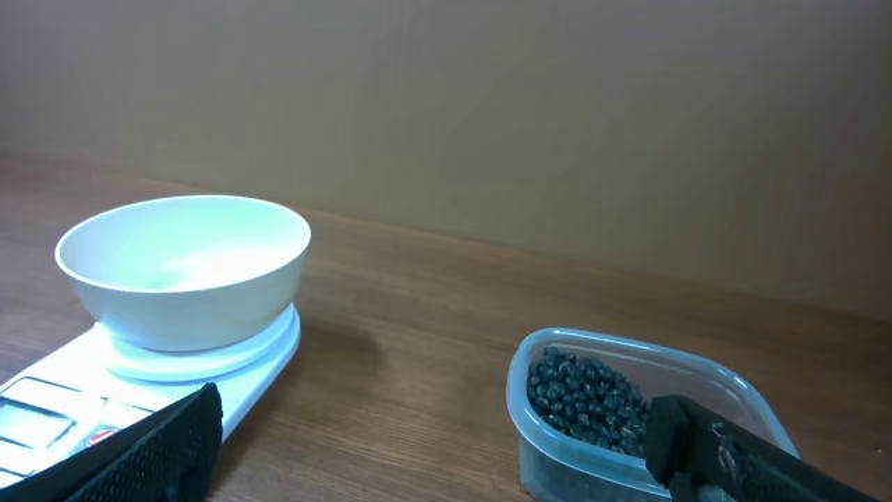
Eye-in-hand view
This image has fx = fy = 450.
Looking at this image, would you say the gripper sits to the right of the scale near (98, 385)?
Yes.
Is the round white smooth-sided bowl near (181, 265) currently to the right of your hand?
No.
moving the gripper 6.5 centimeters forward: do the fingertips end up past the scale near (98, 385)?
No.
